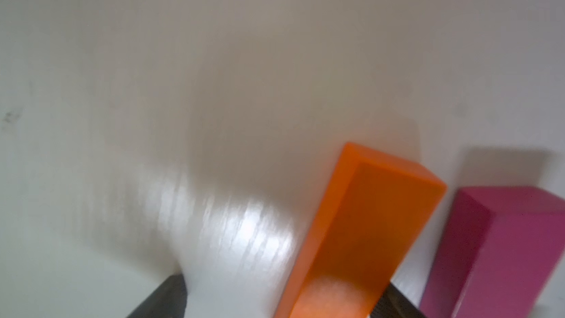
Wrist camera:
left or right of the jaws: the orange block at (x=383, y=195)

right

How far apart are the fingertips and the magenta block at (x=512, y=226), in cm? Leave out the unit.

8.2

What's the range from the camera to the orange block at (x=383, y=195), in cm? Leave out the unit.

6.3

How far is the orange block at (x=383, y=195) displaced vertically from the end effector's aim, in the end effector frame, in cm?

up: 5.1

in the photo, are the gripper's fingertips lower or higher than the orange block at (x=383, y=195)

lower

